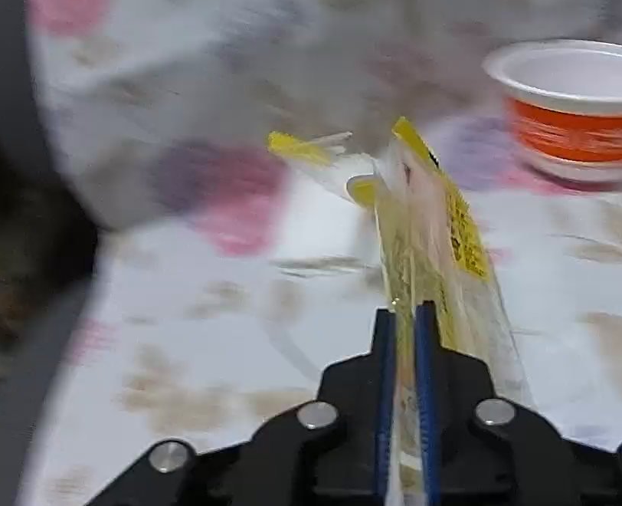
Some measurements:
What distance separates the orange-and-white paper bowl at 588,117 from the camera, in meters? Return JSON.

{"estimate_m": 0.244}

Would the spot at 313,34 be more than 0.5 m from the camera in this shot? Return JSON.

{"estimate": false}

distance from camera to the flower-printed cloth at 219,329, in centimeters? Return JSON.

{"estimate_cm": 32.8}

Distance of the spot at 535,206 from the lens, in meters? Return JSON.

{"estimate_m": 0.293}

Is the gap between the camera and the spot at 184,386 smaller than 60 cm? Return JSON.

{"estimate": true}

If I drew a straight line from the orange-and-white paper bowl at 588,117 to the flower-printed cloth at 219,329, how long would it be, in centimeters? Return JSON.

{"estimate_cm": 28.4}

